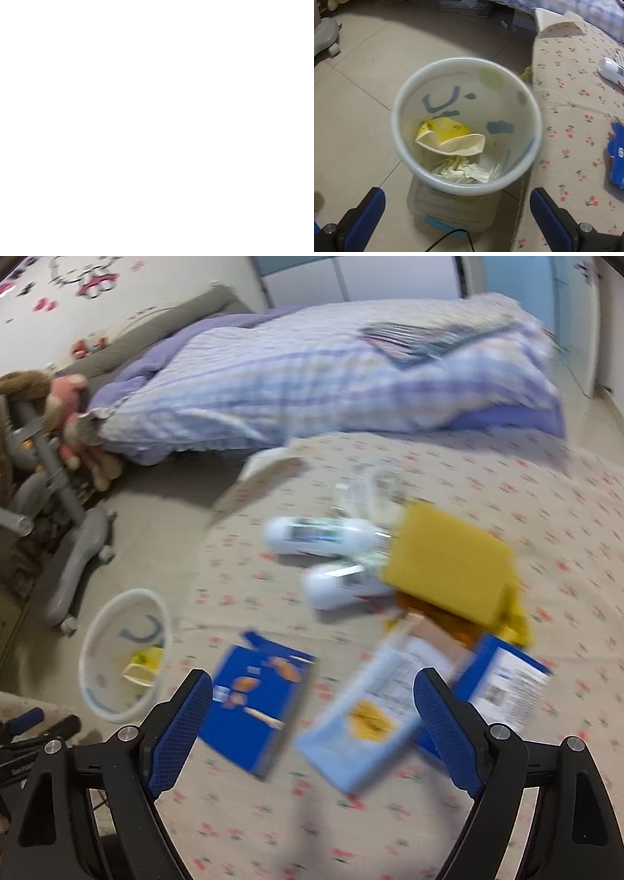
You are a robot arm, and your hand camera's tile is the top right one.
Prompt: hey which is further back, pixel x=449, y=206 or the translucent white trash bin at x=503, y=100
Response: pixel x=449, y=206

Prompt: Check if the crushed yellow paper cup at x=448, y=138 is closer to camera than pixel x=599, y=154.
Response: No.

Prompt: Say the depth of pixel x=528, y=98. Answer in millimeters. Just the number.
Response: 236

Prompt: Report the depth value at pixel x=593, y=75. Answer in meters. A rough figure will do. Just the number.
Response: 0.25

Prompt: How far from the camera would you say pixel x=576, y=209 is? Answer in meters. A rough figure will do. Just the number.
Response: 0.16

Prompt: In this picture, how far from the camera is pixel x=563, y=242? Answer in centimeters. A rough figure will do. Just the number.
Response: 6

